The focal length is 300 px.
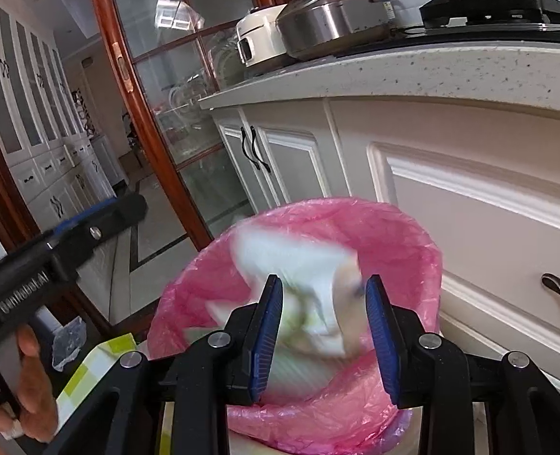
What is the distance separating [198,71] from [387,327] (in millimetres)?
1286

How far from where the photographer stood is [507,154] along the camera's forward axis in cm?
18.2

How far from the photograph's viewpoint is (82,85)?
12.180ft

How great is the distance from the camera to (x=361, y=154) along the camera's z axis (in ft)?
1.241

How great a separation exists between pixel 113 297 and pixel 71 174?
1039 millimetres

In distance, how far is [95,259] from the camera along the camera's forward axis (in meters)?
1.747

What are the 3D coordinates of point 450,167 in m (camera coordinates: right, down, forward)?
(0.168, -0.059, 0.256)

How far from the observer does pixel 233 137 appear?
2.985ft

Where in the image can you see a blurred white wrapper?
[307, 279]

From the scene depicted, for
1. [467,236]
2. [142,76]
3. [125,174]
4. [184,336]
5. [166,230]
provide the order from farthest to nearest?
[125,174], [166,230], [142,76], [467,236], [184,336]

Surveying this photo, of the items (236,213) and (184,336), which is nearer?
(184,336)

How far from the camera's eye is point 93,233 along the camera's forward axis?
13.3 centimetres

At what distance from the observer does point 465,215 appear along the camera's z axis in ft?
0.869

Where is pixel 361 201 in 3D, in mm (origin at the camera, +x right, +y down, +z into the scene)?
(80, -25, 283)

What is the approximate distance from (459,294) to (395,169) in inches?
7.43

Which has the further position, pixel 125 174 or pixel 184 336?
pixel 125 174

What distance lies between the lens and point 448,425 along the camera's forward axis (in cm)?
4.6

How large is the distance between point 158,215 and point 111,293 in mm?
1013
